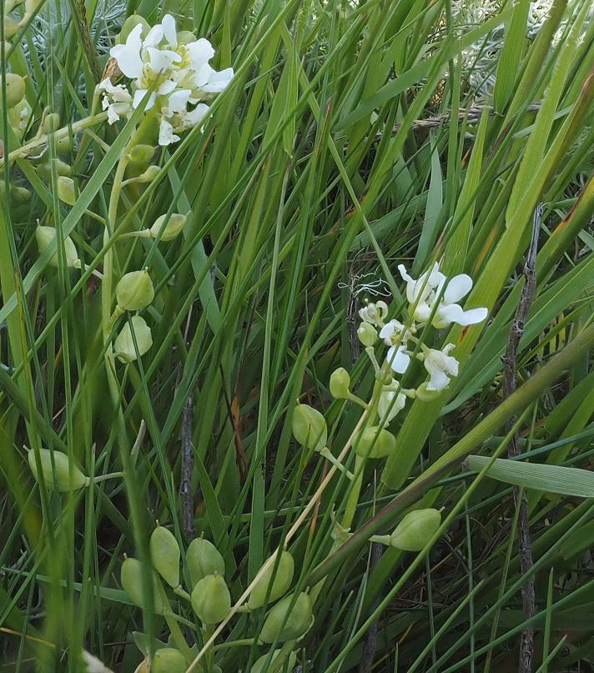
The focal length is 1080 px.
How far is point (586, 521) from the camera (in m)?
0.243
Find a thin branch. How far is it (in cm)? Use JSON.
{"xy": [188, 471], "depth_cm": 23.4}
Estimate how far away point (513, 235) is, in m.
0.224
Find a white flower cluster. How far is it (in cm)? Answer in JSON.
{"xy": [399, 337], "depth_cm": 20.8}
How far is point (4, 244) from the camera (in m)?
0.207
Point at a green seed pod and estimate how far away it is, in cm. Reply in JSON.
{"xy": [165, 555], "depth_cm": 20.2}
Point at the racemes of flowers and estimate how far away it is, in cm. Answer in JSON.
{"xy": [164, 77], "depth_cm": 21.7}
